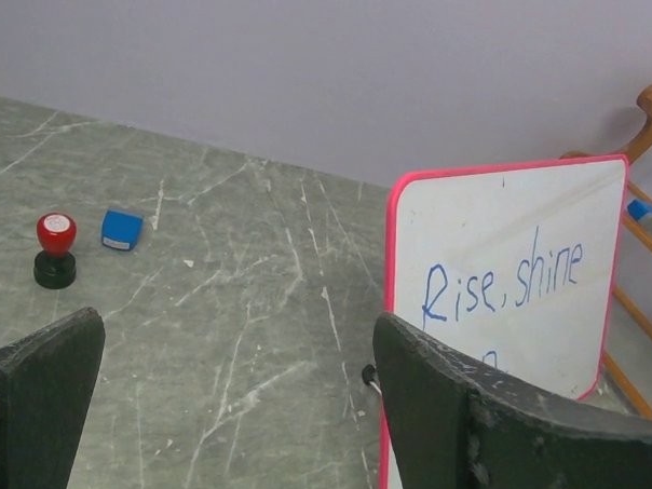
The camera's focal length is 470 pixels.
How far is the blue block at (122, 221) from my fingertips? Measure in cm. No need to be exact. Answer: 43 centimeters.
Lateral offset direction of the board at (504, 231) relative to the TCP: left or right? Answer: Right.
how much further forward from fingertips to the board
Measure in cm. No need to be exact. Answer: 19 centimeters.
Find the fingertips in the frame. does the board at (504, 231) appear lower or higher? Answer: Higher.
